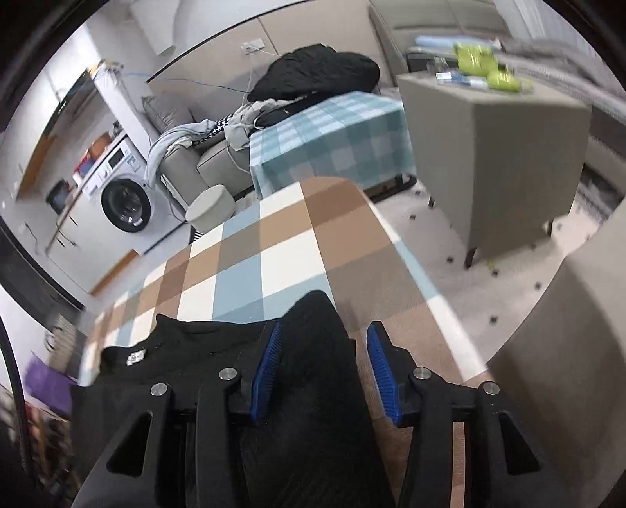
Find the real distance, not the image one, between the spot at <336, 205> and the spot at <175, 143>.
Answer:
136.7 cm
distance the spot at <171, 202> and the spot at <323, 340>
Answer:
169.7 cm
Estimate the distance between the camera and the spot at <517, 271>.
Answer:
53.2 cm
